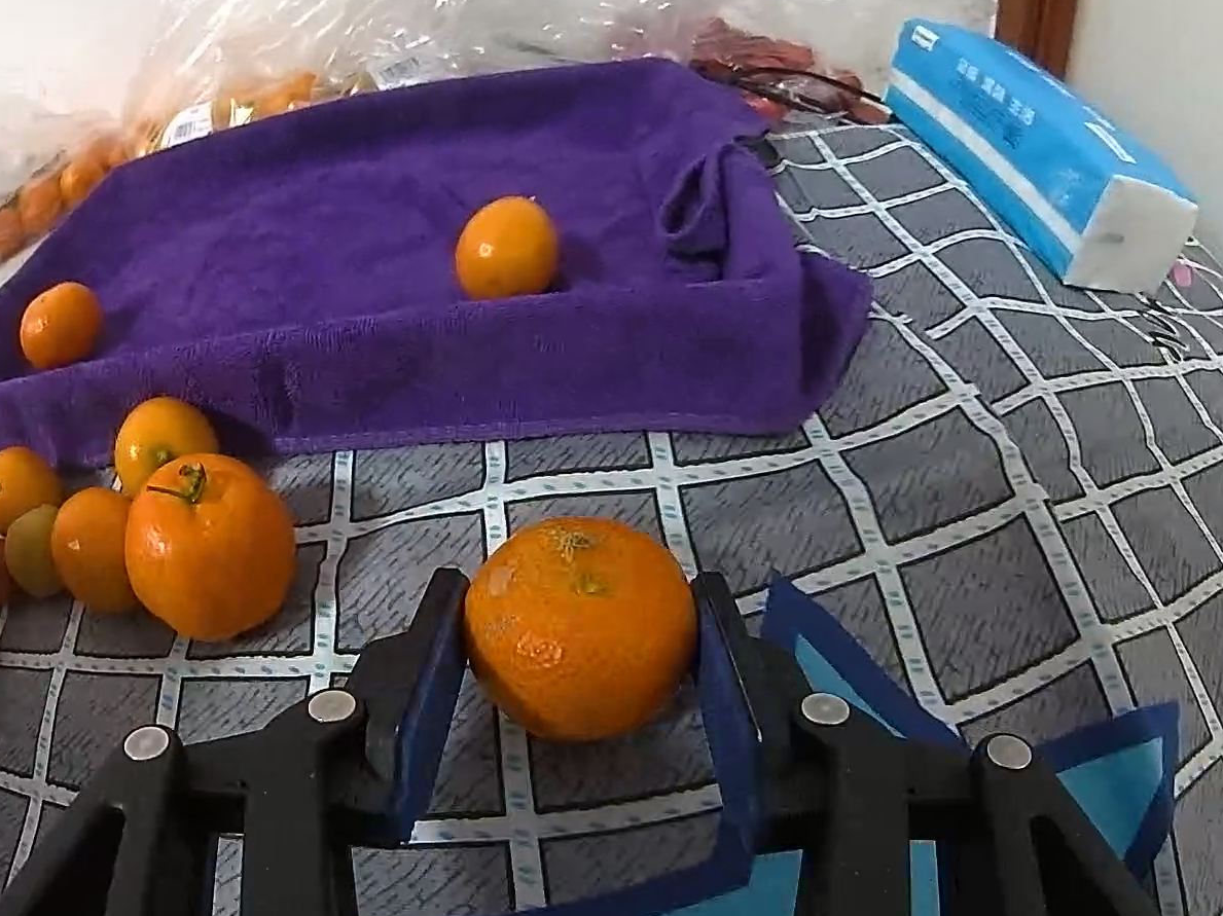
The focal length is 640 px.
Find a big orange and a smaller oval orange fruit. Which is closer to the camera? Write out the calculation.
Big orange: pixel (580, 624), depth ≈ 9.4 cm
Smaller oval orange fruit: pixel (506, 253), depth ≈ 18.2 cm
Depths: 9.4 < 18.2
Closer: big orange
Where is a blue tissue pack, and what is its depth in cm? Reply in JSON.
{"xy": [1072, 183], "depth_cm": 17.1}
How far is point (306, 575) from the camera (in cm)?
14.2
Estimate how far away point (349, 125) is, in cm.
28.9
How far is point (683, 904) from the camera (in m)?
0.086
